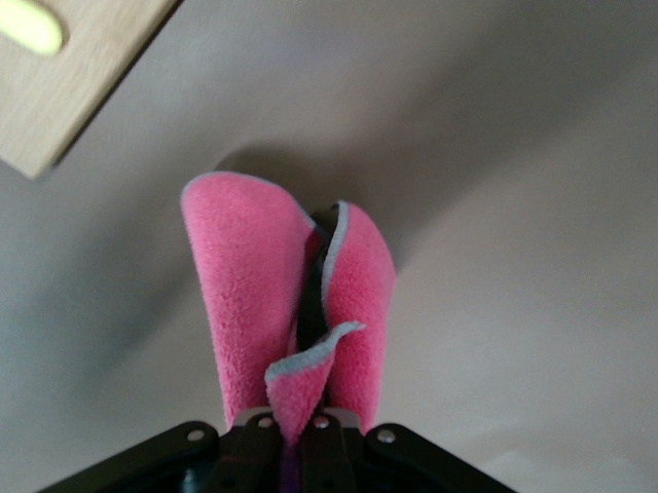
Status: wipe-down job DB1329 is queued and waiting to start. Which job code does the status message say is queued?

The queued job is DB1329.

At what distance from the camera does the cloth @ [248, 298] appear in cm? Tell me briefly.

I'd estimate 18.2 centimetres.

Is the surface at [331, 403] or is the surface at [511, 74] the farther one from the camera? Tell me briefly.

The surface at [511, 74] is deeper.

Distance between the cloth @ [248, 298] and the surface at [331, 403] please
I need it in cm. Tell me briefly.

About 6.2 centimetres, straight-line.

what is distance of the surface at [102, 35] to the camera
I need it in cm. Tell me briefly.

Somewhere near 21.9 centimetres.

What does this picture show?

A dark gripper holds a folded pink cloth with grey-blue edging above a plain grey surface, with part of a wooden board and something yellow-green in the corner.

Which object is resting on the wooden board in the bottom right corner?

The board is at the top left, with a yellow-green object on it.

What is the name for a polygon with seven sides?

A heptagon.

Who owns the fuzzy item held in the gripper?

The photo can't tell us who owns it.

